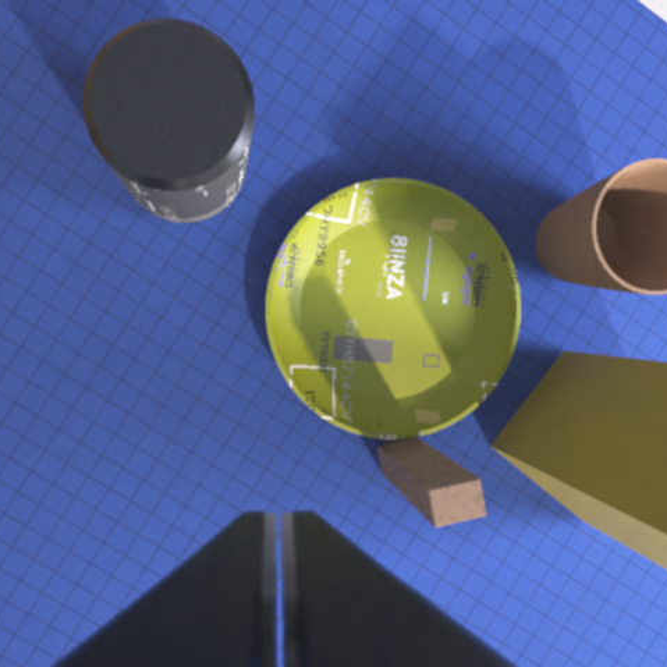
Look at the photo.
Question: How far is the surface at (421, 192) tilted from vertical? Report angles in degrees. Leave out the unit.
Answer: 45

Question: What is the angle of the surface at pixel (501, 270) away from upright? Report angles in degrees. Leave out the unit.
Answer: 44

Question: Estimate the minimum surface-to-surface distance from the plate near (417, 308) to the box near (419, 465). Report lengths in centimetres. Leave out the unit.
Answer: 0.4

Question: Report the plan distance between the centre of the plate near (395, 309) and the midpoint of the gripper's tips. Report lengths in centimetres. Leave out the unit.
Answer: 10.2

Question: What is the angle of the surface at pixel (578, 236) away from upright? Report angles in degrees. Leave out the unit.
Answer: 6

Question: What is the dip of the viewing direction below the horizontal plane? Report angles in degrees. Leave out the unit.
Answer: 80

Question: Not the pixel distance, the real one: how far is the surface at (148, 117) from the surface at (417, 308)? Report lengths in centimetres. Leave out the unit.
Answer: 20.2

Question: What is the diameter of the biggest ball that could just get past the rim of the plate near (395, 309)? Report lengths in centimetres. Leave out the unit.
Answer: 14.9

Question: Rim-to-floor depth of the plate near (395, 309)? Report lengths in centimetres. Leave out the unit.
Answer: 1.6

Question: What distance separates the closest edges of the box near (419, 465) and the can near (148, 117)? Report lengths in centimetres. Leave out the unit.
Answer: 17.2

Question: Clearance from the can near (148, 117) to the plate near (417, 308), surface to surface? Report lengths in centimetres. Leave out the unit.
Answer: 3.8

